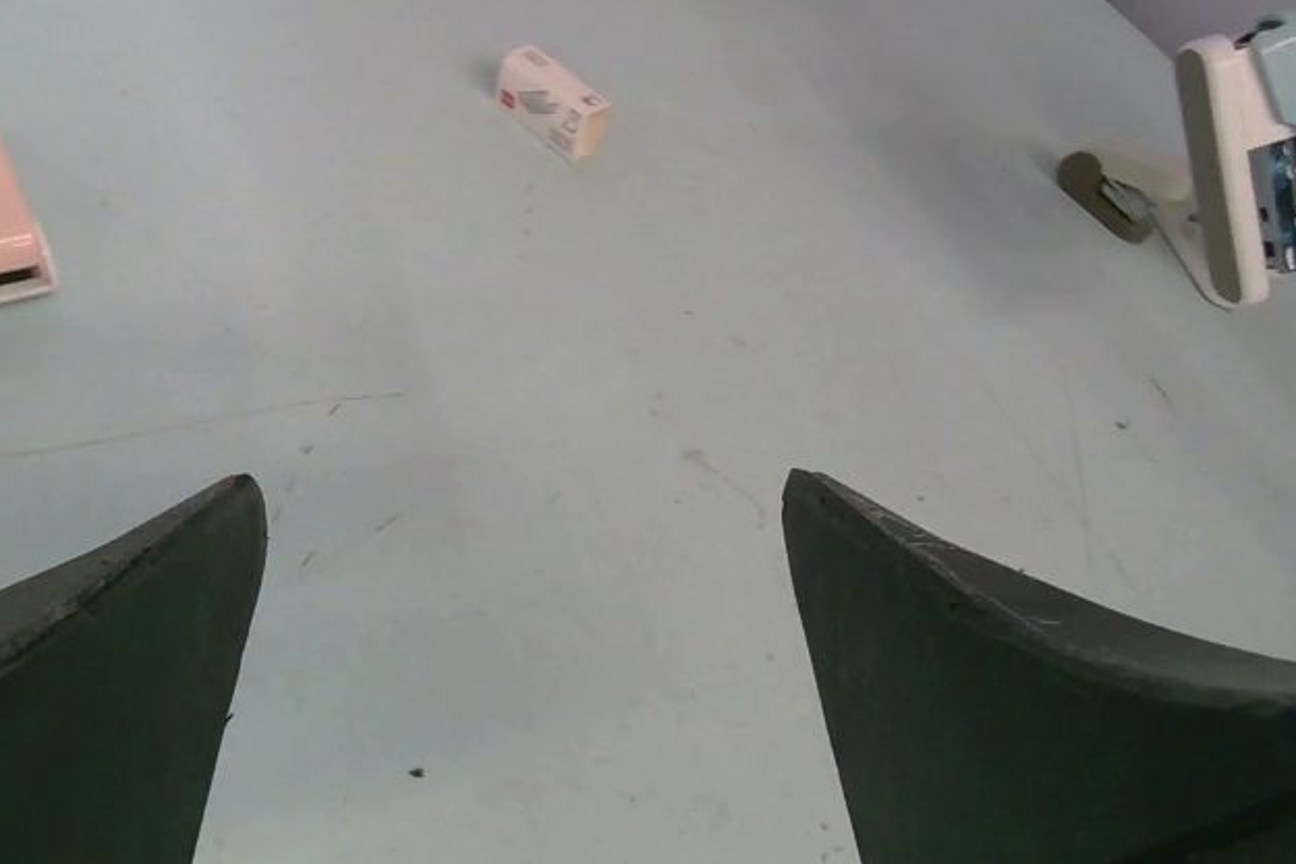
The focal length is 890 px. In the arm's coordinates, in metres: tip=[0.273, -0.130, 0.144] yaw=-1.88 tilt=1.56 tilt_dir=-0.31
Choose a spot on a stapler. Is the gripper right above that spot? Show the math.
Stapler: pixel (1282, 189)
Going straight down, the gripper lands at: (402, 747)
Offset right in the picture ≈ 0.298 m
Offset up in the picture ≈ 0.189 m
Picture right, in the arm's axes = (cos(yaw), sin(yaw)) = (cos(-1.88), sin(-1.88)) = (-0.304, -0.953)
Picture up, in the arm's axes = (-sin(yaw), cos(yaw)) = (0.953, -0.304)
Move = offset right × picture right + offset up × picture up = 0.298 × (-0.304, -0.953) + 0.189 × (0.953, -0.304) = (0.090, -0.341) m
Target = tip + move = (0.273, -0.130) + (0.090, -0.341) = (0.363, -0.471) m
Distance to move = √(0.090² + (-0.341)²) = 0.353 m
Lined up (within 0.02 m)? 0.353 ≥ 0.02, so no
